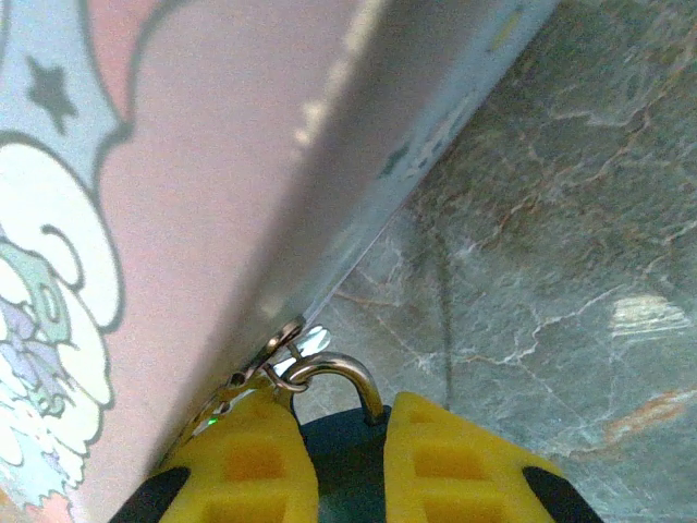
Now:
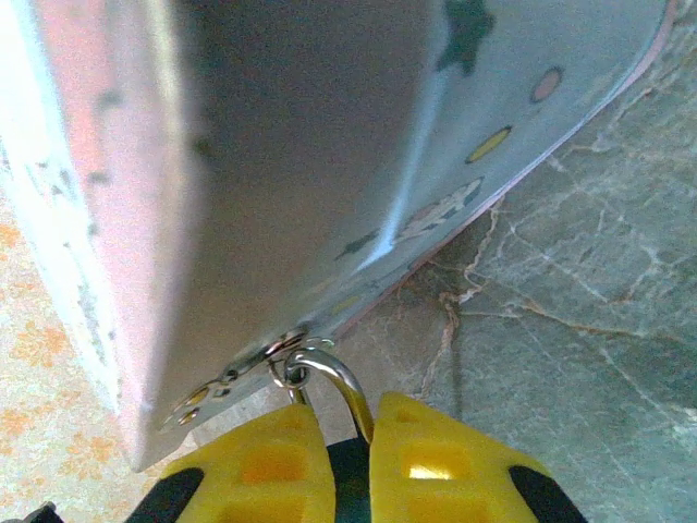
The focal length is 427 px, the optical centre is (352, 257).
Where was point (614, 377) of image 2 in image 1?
[386, 333]
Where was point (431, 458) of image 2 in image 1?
moved
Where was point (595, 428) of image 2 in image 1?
[378, 369]
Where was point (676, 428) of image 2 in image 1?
[420, 360]
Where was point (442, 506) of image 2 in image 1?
moved
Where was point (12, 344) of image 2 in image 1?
out of view
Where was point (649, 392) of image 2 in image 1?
[405, 340]
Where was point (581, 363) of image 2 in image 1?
[366, 326]
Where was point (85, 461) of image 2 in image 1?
out of view
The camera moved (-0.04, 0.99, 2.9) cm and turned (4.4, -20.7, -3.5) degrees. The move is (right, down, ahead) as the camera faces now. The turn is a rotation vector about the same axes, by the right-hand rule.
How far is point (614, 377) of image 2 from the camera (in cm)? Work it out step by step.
Same point in image 1: (386, 333)
Lens distortion: small
Without the rotation = (386, 333) rotated by (-4.4, 20.7, 3.5) degrees = (549, 385)
Parallax in x = 549 - 614 = -65 px
Pixels from centre = 549 - 352 = 197 px
Depth = (focal length * move right - pixels from centre * move ahead) / parallax = (427 * (-0.04) - 197 * 2.9) / (-65) = (-17.08 - 571.3) / (-65) = -588.38 / (-65) = 9.1 cm
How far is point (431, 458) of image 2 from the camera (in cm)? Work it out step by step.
Same point in image 1: it moved, so can't triangulate
Estimated depth: about 7.2 cm
